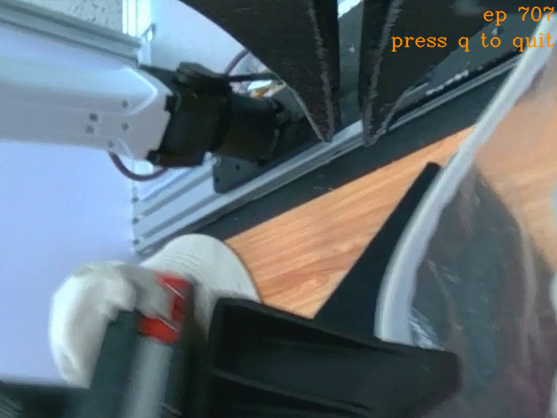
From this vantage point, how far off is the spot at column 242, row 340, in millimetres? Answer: 191 mm
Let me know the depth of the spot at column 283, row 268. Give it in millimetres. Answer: 620 mm
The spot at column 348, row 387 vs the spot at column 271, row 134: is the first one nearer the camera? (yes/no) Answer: yes
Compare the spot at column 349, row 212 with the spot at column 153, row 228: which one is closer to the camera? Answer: the spot at column 349, row 212
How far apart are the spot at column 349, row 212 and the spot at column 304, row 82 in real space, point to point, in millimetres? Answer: 456 mm
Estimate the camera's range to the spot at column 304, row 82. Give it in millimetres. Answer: 105 mm
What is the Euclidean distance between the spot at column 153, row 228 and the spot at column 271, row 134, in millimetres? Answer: 280 mm
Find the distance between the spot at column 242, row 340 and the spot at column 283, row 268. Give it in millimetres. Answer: 430 mm
